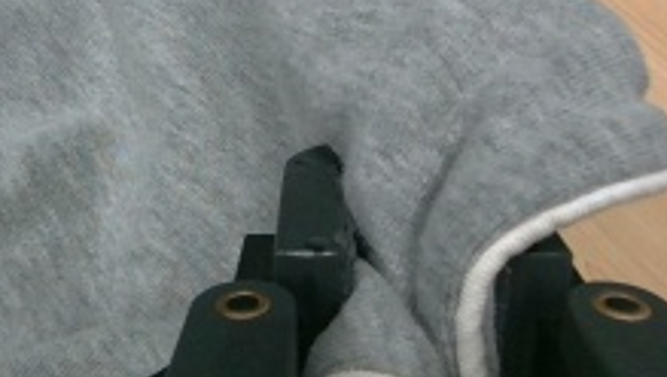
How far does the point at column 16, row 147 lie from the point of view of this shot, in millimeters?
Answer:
138 millimeters
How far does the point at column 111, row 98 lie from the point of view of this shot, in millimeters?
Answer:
151 millimeters
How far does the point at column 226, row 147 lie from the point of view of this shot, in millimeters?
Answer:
140 millimeters
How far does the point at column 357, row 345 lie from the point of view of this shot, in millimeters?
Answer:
77 millimeters
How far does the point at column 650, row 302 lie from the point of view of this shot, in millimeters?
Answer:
71 millimeters
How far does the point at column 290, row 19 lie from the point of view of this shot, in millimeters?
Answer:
110 millimeters
